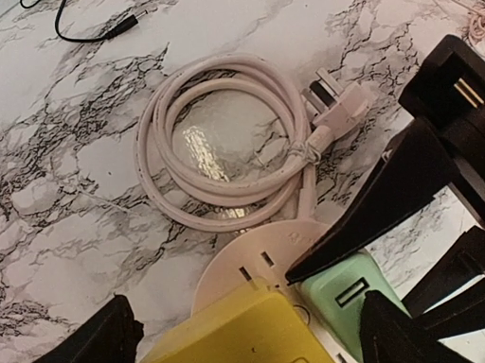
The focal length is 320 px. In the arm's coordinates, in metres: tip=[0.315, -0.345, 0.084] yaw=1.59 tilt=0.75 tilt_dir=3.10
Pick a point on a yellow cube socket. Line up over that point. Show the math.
Yellow cube socket: pixel (252, 329)
Spot straight below the gripper: (247, 313)
Error right in the image ≈ 0.001 m
Error up in the image ≈ -0.004 m
Image right, in the arm's axes = (cos(yaw), sin(yaw)) = (cos(1.59), sin(1.59)) = (-0.019, 1.000)
Image up, in the arm's axes = (-sin(yaw), cos(yaw)) = (-1.000, -0.019)
Move = error right · image right + error up · image up = 0.001 · (-0.019, 1.000) + (-0.004) · (-1.000, -0.019) = (0.004, 0.001) m
New position = tip + move = (0.315, -0.345) + (0.004, 0.001) = (0.319, -0.344) m
Distance to move = √(0.004² + 0.001²) = 0.004 m
Lined up to begin with (within 0.02 m)? 0.004 < 0.02, so yes
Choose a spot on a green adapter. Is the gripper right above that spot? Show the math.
Green adapter: pixel (334, 292)
Spot straight below the gripper: (247, 313)
Error right in the image ≈ 0.030 m
Error up in the image ≈ 0.004 m
Image right, in the arm's axes = (cos(yaw), sin(yaw)) = (cos(1.59), sin(1.59)) = (-0.019, 1.000)
Image up, in the arm's axes = (-sin(yaw), cos(yaw)) = (-1.000, -0.019)
Move = error right · image right + error up · image up = 0.030 · (-0.019, 1.000) + 0.004 · (-1.000, -0.019) = (-0.005, 0.030) m
New position = tip + move = (0.315, -0.345) + (-0.005, 0.030) = (0.310, -0.315) m
Distance to move = √((-0.005)² + 0.030²) = 0.030 m
Lined up (within 0.02 m)? 0.030 ≥ 0.02, so no
